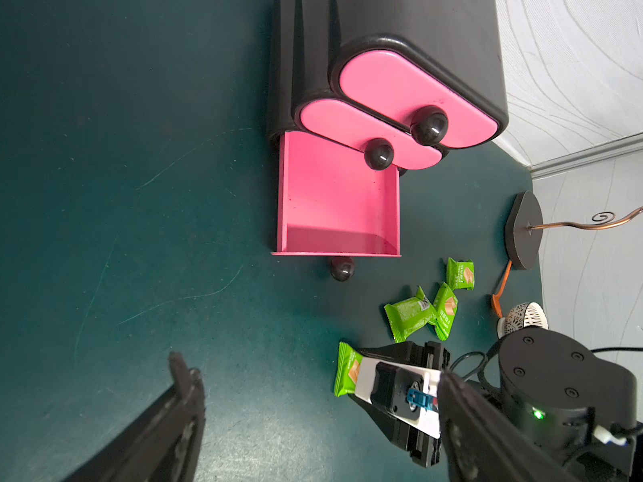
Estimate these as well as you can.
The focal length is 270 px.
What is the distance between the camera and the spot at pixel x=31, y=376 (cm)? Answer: 18.9 centimetres
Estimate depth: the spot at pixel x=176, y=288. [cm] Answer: 24.2 centimetres
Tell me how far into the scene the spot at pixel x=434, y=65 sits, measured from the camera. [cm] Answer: 18.7 centimetres
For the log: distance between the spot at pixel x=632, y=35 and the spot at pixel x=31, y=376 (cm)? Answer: 83.6 centimetres
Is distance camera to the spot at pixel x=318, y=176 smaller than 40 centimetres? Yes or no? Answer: Yes
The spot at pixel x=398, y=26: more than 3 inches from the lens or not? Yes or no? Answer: Yes
